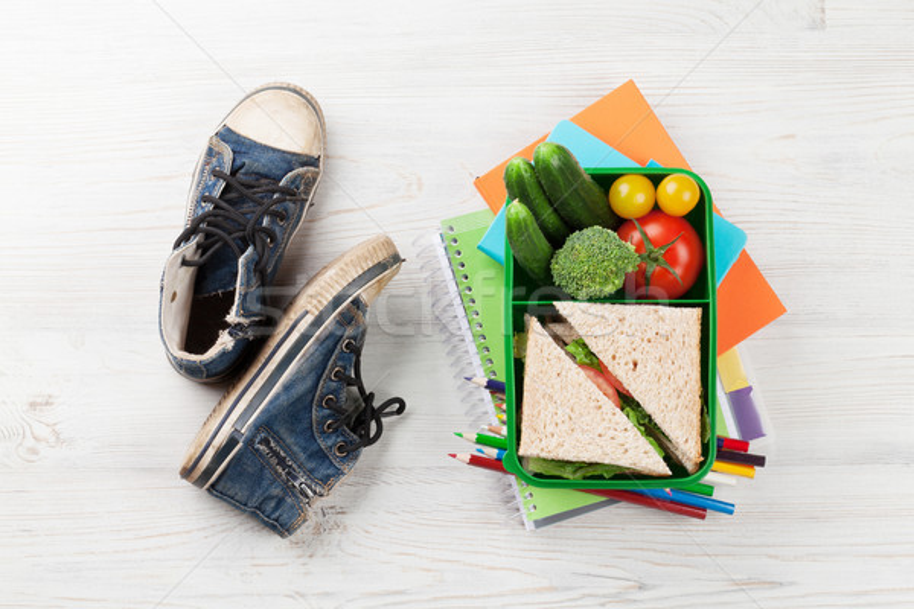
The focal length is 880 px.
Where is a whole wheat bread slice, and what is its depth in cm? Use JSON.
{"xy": [651, 363], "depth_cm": 52.6}
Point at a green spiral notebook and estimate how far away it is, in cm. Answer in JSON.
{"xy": [488, 349], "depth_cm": 59.7}
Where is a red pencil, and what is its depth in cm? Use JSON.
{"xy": [594, 492], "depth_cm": 59.3}
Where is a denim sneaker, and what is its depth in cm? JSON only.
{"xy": [238, 230], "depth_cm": 59.2}
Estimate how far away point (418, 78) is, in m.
0.613
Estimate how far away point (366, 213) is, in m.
0.608
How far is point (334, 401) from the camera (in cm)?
58.7
